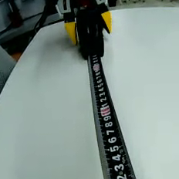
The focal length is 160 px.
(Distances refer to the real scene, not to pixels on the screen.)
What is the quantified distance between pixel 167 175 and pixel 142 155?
3.2 centimetres

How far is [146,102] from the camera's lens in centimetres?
18.6

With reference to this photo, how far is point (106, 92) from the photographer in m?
0.213

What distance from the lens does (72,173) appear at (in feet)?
0.468

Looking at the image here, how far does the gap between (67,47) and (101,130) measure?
0.894ft

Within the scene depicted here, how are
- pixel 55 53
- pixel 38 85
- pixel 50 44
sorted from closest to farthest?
pixel 38 85, pixel 55 53, pixel 50 44

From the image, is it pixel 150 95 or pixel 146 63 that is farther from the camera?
pixel 146 63

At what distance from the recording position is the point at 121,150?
0.141 meters

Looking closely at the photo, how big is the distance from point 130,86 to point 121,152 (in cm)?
10.0

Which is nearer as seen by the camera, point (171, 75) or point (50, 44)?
point (171, 75)

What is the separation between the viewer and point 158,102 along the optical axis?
7.16 inches

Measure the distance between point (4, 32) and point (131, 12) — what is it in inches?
45.44

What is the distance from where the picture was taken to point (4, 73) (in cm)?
36.4

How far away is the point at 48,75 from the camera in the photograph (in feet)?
0.982

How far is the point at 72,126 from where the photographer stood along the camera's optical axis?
186 mm

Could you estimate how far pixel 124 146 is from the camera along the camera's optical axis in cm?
14.3

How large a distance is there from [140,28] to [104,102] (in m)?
0.257

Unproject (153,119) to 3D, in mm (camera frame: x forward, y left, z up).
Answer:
(166, -69, -33)

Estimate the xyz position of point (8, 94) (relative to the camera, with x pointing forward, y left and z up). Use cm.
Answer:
(28.6, 15.7, -0.5)

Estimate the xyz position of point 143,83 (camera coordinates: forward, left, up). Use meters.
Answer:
(0.213, -0.072, 0.009)

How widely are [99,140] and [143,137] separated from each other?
46mm

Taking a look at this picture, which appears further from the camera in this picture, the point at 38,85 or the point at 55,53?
the point at 55,53

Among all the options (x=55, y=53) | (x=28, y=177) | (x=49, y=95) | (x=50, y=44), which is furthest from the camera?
(x=50, y=44)
